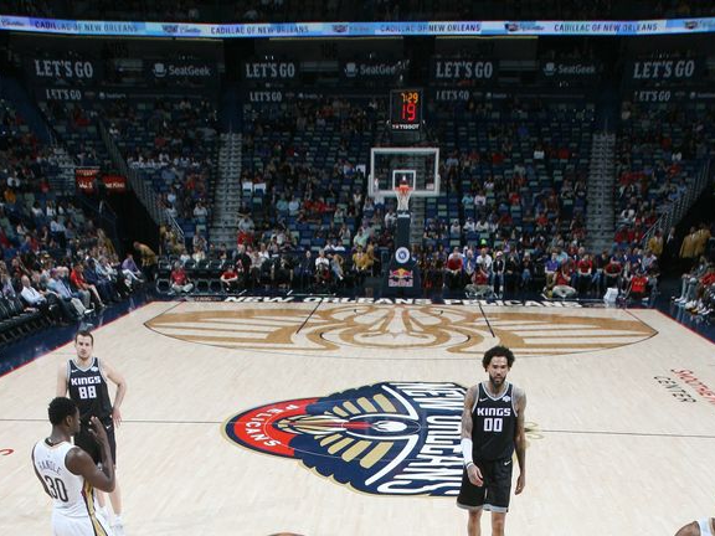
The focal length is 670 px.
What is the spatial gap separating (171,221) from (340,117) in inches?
358

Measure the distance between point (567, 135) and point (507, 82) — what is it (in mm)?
4148

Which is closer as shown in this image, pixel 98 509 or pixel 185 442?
pixel 98 509

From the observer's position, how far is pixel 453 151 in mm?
25756

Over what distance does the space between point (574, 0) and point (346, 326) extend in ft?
60.7

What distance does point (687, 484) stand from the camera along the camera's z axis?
6.68m

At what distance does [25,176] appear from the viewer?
21565mm

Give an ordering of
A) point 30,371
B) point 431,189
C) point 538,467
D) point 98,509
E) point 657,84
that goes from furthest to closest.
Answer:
point 657,84, point 431,189, point 30,371, point 538,467, point 98,509

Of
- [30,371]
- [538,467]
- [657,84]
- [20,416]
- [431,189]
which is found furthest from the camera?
[657,84]

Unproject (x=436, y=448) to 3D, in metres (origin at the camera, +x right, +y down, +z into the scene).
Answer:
(0.87, 2.00, 7.39)

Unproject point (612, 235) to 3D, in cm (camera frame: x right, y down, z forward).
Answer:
(892, -115, 2333)

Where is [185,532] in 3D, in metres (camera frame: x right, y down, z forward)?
(-1.46, 2.25, 5.65)

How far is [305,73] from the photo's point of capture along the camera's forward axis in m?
29.9

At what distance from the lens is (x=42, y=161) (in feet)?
76.1

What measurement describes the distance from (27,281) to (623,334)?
12.2m

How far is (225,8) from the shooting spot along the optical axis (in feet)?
88.0

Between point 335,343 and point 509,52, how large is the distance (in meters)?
21.0

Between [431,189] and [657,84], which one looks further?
[657,84]

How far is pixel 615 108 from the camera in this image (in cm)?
2624

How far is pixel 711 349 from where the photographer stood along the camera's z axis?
1239 cm

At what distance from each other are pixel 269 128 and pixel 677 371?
66.1 feet

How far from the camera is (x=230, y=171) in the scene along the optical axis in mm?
26316

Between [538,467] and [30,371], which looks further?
[30,371]
